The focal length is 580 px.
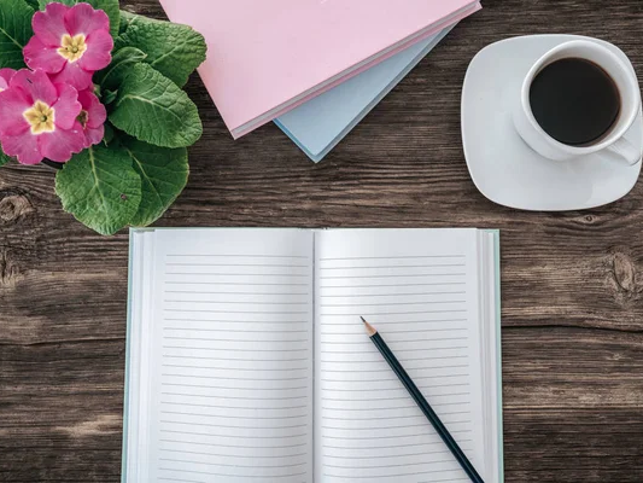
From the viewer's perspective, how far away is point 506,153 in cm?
64

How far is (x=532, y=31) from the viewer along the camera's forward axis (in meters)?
0.67

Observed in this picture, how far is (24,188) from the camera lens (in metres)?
0.67

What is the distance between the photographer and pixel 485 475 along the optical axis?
2.12 feet

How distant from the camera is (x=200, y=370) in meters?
0.63

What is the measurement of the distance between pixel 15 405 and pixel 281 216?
1.22 feet

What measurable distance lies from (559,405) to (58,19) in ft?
2.10

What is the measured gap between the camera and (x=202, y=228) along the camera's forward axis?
645 millimetres

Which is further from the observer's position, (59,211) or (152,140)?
(59,211)

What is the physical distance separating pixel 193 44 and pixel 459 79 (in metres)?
0.30

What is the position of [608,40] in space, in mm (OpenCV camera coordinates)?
(330, -231, 669)

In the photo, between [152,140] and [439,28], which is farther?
[439,28]

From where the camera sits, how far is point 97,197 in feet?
1.72

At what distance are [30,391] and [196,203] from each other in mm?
285

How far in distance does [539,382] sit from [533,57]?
366 mm

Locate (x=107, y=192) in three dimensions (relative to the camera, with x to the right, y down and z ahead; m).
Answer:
(-0.19, -0.04, 0.52)

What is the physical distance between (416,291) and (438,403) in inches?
4.9

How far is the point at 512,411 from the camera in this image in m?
0.67

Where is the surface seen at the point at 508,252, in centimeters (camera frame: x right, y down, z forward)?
(22, 1, 67)

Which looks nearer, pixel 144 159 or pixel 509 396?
pixel 144 159

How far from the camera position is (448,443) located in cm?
63
